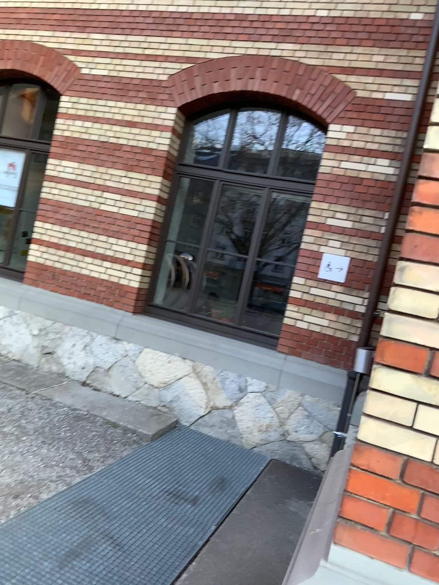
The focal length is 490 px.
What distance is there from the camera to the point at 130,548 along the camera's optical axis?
9.00 ft

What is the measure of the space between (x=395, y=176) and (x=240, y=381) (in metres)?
2.49

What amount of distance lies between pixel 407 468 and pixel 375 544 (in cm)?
22

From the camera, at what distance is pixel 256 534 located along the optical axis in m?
3.12

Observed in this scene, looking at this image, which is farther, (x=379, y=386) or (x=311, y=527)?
(x=311, y=527)

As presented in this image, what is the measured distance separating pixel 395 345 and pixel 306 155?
13.0ft

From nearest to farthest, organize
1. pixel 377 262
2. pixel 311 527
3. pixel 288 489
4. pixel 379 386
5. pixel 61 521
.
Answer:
1. pixel 379 386
2. pixel 311 527
3. pixel 61 521
4. pixel 288 489
5. pixel 377 262

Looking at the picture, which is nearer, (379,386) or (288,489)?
(379,386)

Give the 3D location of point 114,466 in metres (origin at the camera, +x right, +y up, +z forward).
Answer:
(-0.81, -1.39, 3.75)

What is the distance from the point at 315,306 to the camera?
4797 millimetres

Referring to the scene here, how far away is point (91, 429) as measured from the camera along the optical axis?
4297 millimetres

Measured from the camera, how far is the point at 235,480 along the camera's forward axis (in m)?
3.96

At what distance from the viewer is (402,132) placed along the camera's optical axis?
4.59 meters

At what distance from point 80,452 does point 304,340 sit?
7.57ft

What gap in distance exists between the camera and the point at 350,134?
15.6 ft

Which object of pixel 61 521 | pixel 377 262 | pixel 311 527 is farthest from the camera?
pixel 377 262

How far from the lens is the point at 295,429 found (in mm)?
4742

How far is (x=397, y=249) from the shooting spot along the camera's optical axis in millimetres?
4457

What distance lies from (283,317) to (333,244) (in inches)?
34.5

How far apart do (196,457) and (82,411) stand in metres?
1.20

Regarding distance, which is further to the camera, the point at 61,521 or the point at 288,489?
the point at 288,489

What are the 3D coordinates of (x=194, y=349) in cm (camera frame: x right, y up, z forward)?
(-25, -65, 496)

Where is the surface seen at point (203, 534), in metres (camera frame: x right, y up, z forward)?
(-0.10, -1.56, 3.04)
